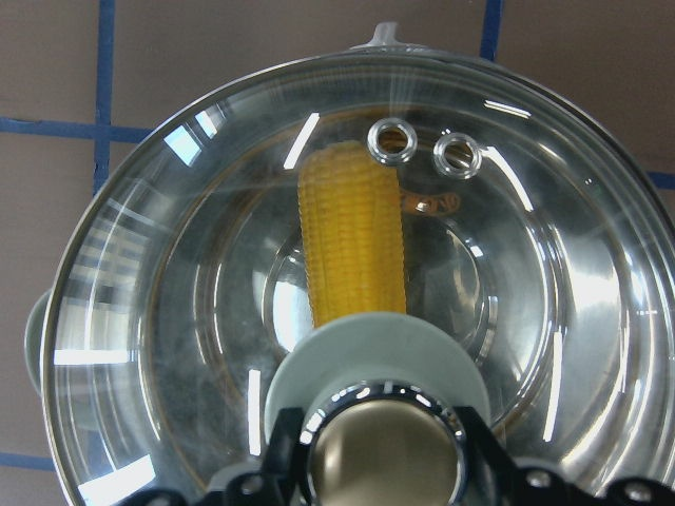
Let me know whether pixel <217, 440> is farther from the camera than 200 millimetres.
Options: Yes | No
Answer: Yes
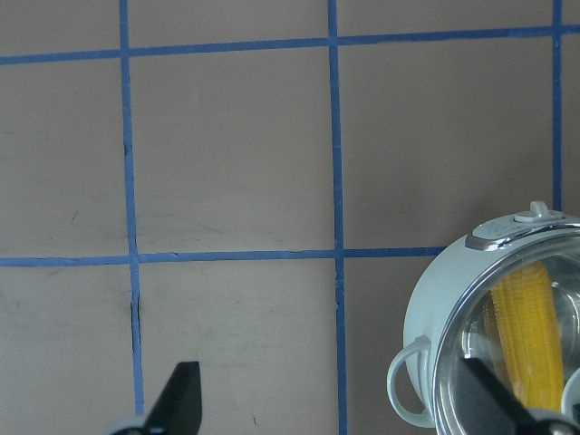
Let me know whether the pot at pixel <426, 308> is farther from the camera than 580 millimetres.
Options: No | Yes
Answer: No
